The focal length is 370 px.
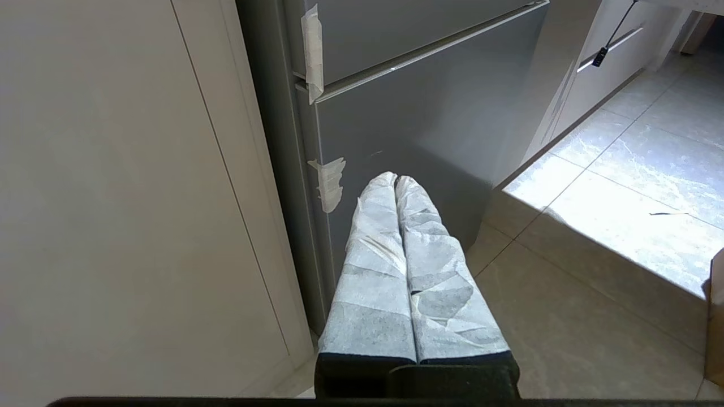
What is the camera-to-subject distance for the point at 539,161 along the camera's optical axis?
174.0 cm

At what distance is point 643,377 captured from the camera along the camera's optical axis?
1035mm

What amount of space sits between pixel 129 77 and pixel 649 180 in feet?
6.461

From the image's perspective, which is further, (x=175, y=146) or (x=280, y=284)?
(x=280, y=284)

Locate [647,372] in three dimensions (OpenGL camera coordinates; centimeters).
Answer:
(79.9, -46.4, -104.3)

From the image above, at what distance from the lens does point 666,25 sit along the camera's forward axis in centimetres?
217.5

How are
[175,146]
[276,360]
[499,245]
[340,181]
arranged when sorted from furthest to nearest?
[499,245] > [276,360] > [340,181] > [175,146]

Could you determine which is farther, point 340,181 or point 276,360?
point 276,360

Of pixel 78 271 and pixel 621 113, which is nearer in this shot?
pixel 78 271

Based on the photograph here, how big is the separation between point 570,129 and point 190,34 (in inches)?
78.31

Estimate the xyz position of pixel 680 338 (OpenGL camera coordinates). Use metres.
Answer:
(0.953, -0.395, -1.115)

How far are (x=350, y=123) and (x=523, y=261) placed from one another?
103.0 cm

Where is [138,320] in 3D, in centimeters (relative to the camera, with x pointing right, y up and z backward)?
(-33.9, -17.3, -56.9)

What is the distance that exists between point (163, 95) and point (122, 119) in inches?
1.94

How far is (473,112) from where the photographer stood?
2.566 feet

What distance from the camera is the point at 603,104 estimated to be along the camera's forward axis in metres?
2.116

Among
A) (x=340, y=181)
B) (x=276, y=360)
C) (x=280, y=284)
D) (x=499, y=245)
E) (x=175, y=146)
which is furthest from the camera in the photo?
(x=499, y=245)

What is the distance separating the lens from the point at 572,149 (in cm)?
181.4

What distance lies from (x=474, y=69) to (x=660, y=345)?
102.9 cm

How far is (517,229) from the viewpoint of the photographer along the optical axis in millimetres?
1426

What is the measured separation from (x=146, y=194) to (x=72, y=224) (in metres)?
0.083

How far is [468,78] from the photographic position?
2.288ft

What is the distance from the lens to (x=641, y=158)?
176.7 cm
